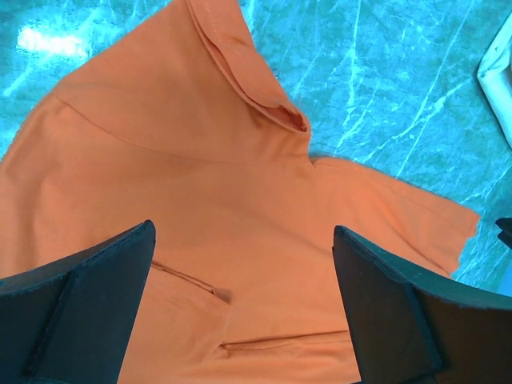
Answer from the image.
the orange cloth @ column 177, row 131 offset from the fingertips along pointing direction (centimetres): 11.9
forward gap from the gripper tips along the gripper's pointing direction to the sleeve @ column 417, row 224 (centimetres): 16.7
hand lateral shift for the orange cloth (centimetres; count right as positive): -5.9
the sleeve @ column 417, row 224 L/R of the gripper: right
